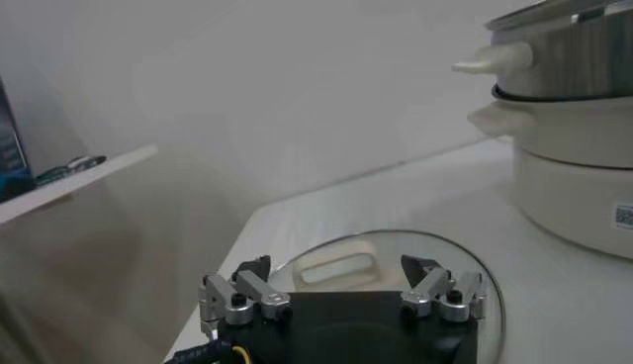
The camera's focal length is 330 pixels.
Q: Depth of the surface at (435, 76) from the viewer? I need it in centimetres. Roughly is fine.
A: The camera is 62cm from the surface at (435, 76).
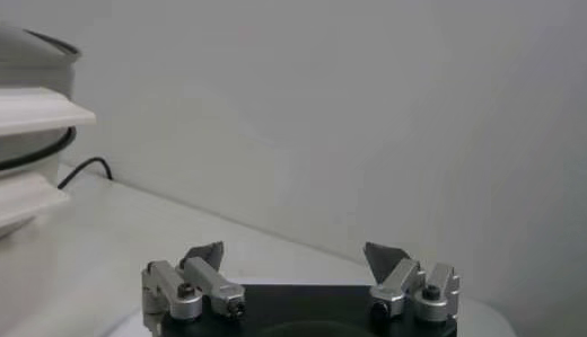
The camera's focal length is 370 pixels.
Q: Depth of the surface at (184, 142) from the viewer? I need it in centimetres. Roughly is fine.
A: The camera is 56cm from the surface at (184, 142).
